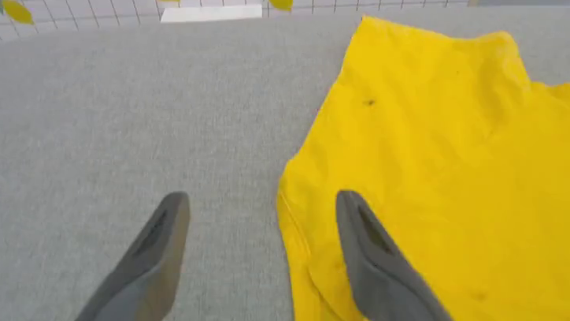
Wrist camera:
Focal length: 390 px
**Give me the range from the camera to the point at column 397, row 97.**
268 millimeters

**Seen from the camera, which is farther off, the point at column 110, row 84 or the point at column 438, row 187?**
The point at column 110, row 84

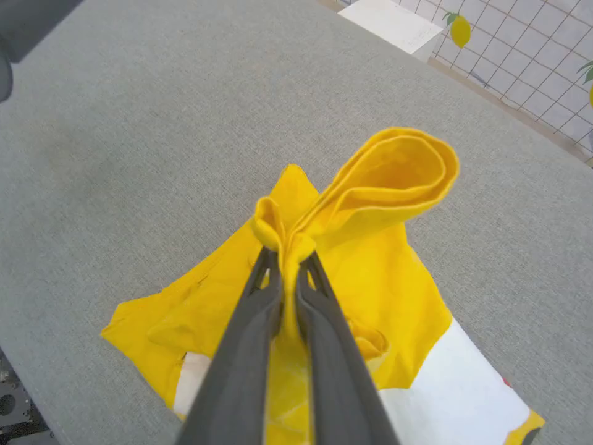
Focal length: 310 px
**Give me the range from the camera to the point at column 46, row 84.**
300 millimeters

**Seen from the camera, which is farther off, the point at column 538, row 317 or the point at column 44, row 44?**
The point at column 44, row 44

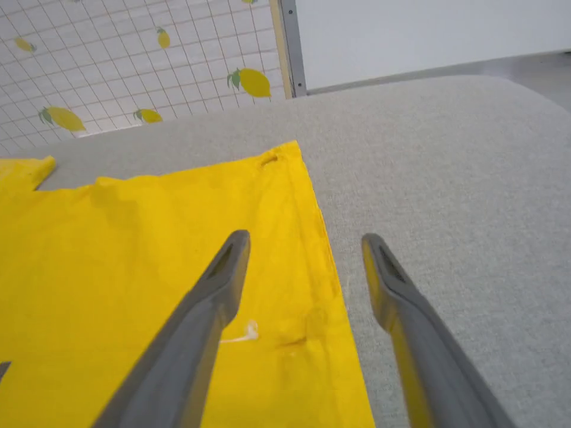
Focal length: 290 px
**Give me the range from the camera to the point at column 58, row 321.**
201 millimeters

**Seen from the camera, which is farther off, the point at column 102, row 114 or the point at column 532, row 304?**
The point at column 102, row 114

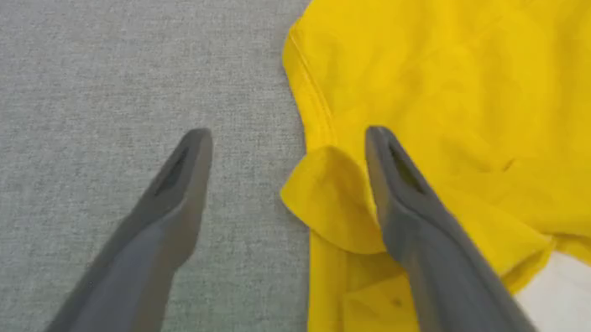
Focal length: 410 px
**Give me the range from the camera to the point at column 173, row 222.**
81 millimeters

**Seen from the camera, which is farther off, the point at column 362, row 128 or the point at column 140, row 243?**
The point at column 362, row 128

